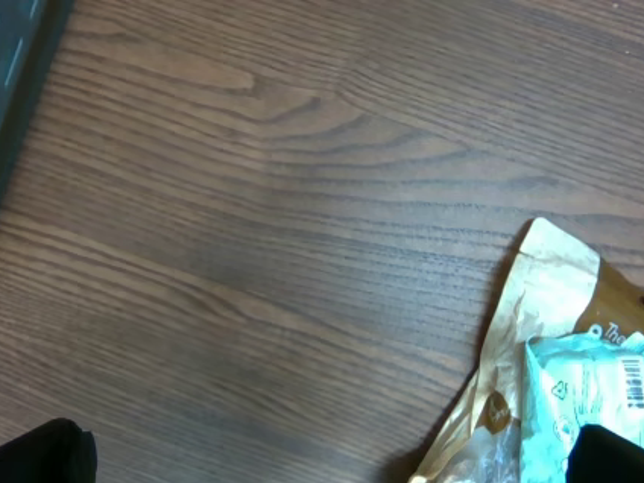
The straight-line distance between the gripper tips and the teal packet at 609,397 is 8.0 inches.
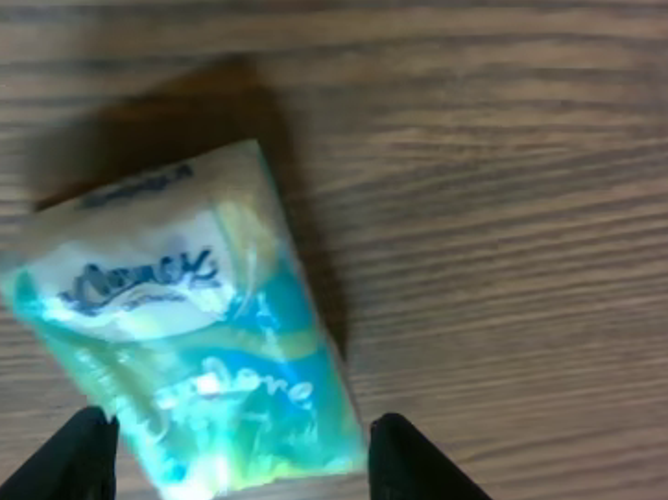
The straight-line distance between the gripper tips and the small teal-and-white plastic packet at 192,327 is 1.0 inches.
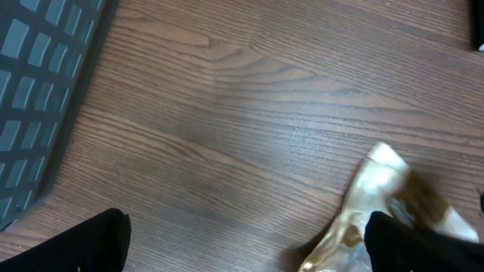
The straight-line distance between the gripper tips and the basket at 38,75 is 8.4 inches.
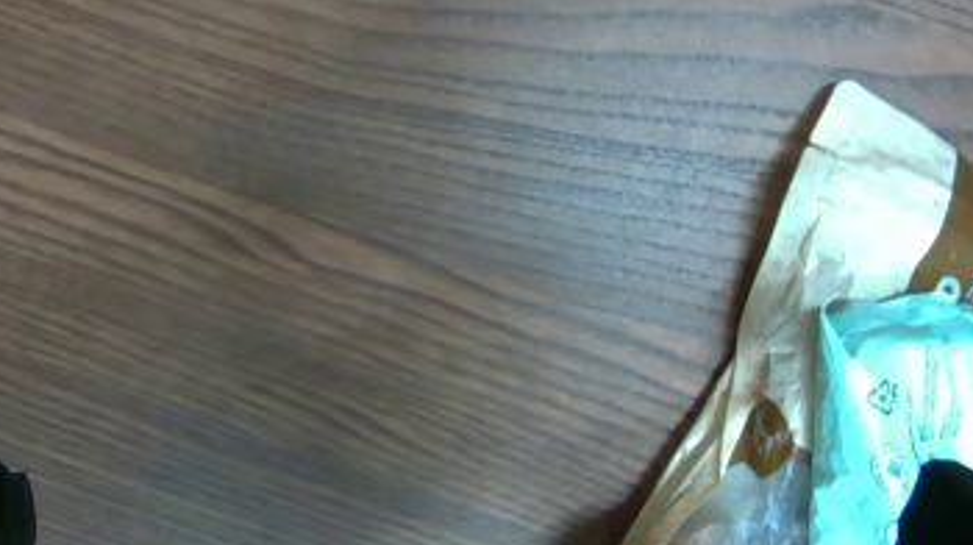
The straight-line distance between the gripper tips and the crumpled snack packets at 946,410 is 7.7 inches.
